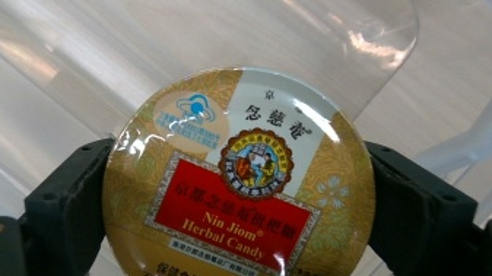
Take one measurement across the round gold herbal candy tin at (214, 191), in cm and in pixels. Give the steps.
Physical size ≈ 6.1 cm
Opposite edges: (104, 191), (373, 191)
Apparent size = 373 - 104 = 269 px
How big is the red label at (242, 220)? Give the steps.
Physical size ≈ 3.1 cm
Opposite edges: (167, 190), (297, 242)
Apparent size = sqrt((297 - 167)^2 + (242 - 190)^2) = 140 px
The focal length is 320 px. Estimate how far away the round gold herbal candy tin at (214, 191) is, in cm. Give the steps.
Distance from the camera = focal length * physical size / apparent size = 320 * 6.1 / 269 = 7.3 cm
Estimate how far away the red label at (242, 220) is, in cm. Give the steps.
Distance from the camera = focal length * physical size / apparent size = 320 * 3.1 / 140 = 7.1 cm
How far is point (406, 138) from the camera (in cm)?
18.6
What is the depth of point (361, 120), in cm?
18.5
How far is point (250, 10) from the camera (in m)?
0.18
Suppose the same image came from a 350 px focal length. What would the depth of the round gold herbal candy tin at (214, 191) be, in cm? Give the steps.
Distance from the camera = focal length * physical size / apparent size = 350 * 6.1 / 269 = 7.9 cm
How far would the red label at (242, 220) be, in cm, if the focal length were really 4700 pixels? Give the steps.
Distance from the camera = focal length * physical size / apparent size = 4700 * 3.1 / 140 = 104.1 cm
